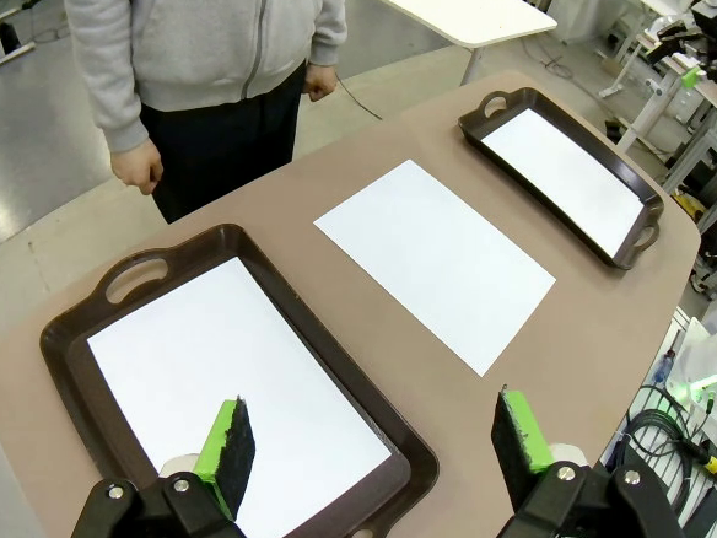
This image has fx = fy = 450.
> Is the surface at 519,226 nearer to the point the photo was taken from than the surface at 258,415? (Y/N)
N
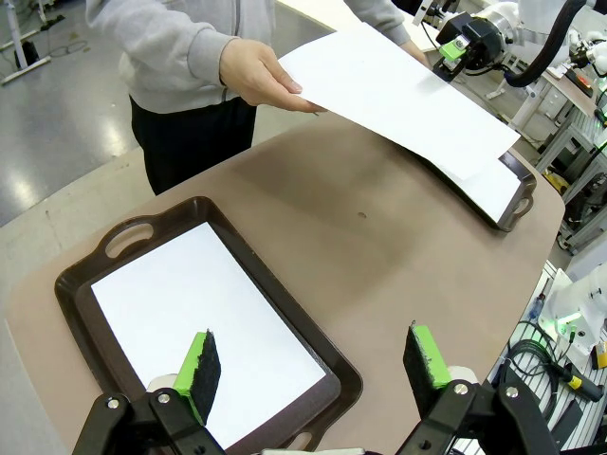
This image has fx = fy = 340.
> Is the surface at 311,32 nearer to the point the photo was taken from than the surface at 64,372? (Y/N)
N
